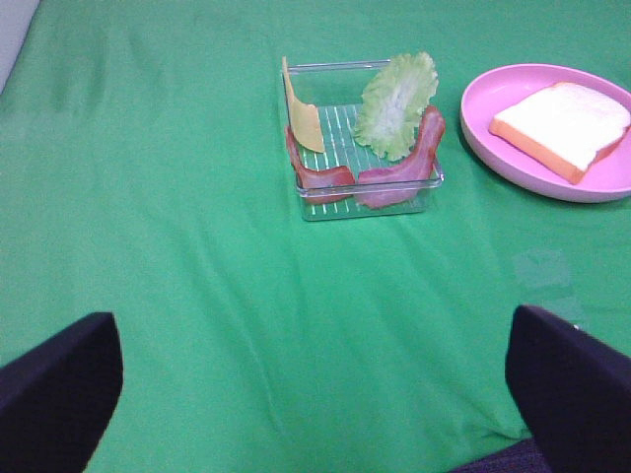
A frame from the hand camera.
the bacon at (415, 168) L/R = Right.
the bacon at (415, 168) distance from viewpoint = 47.2 centimetres.
